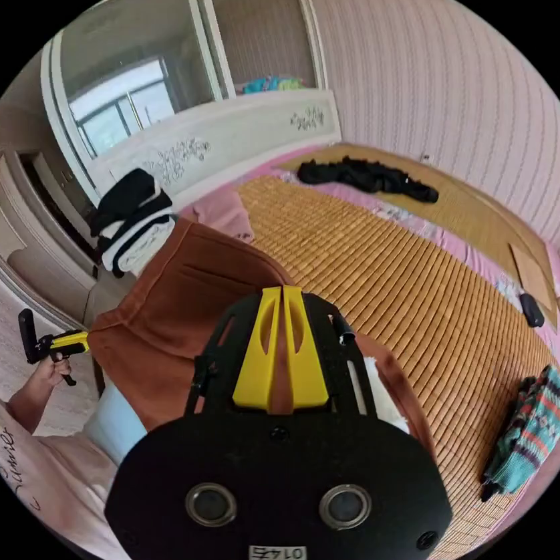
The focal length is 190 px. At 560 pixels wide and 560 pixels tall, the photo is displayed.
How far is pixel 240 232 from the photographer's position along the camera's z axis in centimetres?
63.6

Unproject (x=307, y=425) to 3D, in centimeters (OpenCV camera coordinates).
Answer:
(0.8, 4.2, 4.4)

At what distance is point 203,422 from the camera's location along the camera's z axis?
44 millimetres

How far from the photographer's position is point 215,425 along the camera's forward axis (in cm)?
4.4

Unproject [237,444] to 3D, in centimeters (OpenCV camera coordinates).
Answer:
(-1.2, 4.6, 3.9)

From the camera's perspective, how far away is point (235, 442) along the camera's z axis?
40 mm

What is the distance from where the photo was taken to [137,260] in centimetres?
58.0

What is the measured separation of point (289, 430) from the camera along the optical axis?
0.043 m

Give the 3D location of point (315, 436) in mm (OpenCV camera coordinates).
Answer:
(10, 44, 41)

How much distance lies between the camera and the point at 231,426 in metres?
0.044

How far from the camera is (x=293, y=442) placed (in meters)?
0.040

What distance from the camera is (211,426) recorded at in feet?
0.141
